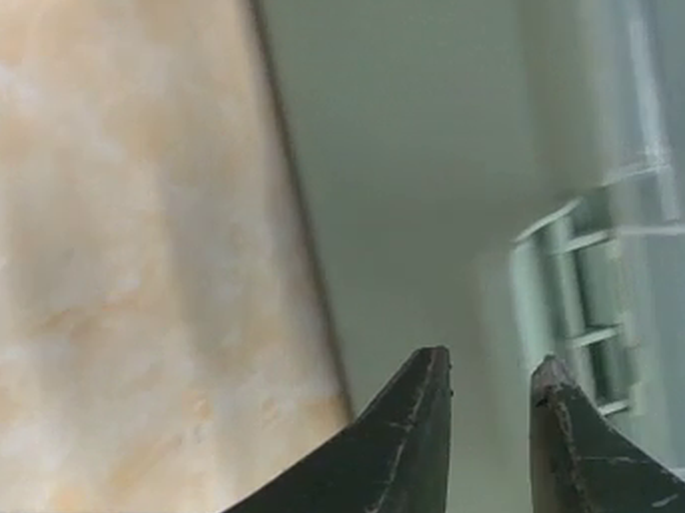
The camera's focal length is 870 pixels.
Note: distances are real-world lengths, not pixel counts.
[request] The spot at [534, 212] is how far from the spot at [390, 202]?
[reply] 1.8 in
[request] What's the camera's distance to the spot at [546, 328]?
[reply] 8.3 in
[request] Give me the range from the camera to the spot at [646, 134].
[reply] 8.0 in
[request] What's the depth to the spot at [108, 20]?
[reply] 8.9 in
